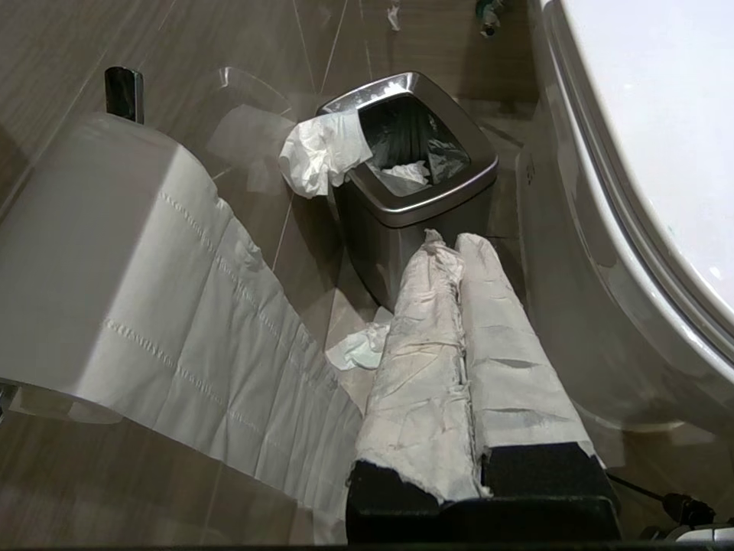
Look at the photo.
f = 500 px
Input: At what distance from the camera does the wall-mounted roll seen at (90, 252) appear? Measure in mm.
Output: roughly 169 mm
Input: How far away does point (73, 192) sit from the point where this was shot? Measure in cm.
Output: roughly 17.5 cm
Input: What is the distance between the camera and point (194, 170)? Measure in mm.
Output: roughly 204 mm
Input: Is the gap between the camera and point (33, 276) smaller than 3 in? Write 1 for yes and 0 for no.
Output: 0
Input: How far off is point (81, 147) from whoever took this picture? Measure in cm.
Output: roughly 18.3 cm
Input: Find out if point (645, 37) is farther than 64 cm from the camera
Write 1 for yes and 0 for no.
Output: 0
